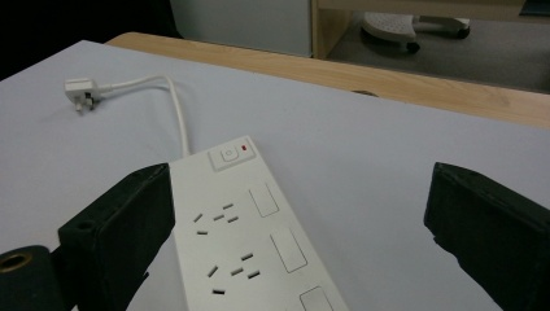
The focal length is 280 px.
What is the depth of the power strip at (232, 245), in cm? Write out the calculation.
Physical size ≈ 8.2 cm
Endpoints: (180, 264), (297, 222)
Size in the image = sqrt((297 - 180)^2 + (264 - 222)^2) = 124 px
Depth = focal length * physical size / size in the image = 280 * 8.2 / 124 = 18.5 cm
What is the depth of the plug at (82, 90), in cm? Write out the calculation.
Physical size ≈ 3.4 cm
Endpoints: (81, 79), (84, 105)
Size in the image = sqrt((84 - 81)^2 + (105 - 79)^2) = 26 px
Depth = focal length * physical size / size in the image = 280 * 3.4 / 26 = 36.6 cm
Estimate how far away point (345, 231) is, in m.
0.214
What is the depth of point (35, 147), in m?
0.329
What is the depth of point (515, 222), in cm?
6.4
